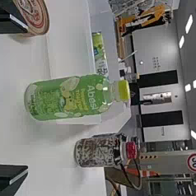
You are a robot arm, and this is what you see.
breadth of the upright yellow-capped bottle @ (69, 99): 0.061 meters.
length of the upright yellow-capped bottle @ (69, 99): 0.147 meters.
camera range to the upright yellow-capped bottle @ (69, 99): 0.256 meters.
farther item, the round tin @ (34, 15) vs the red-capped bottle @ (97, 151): The red-capped bottle.
